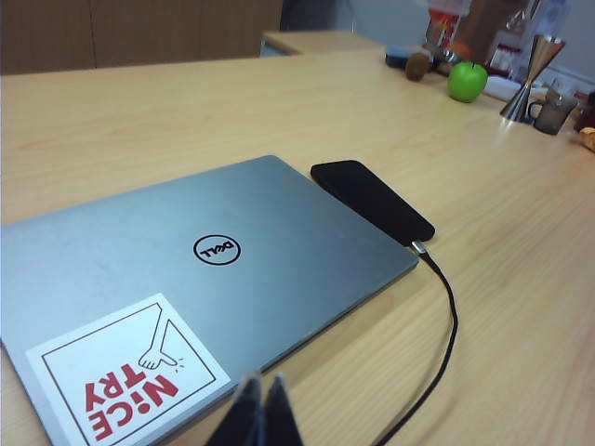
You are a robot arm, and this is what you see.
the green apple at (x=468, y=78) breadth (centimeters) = 7.6
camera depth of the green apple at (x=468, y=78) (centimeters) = 89.0
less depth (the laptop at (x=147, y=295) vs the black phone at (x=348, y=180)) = laptop
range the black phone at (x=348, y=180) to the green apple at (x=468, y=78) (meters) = 0.525
